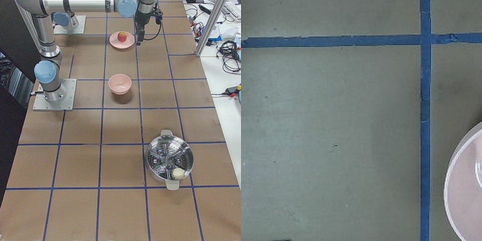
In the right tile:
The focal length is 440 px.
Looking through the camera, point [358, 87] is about 44 cm away.
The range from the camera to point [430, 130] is 45 cm.
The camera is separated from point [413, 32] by 42 cm.
